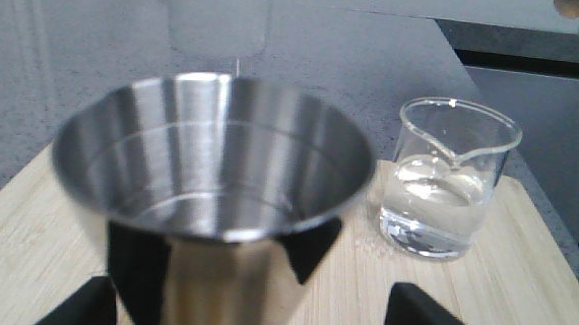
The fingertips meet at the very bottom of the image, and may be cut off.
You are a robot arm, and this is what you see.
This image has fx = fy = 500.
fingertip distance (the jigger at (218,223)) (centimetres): 2.6
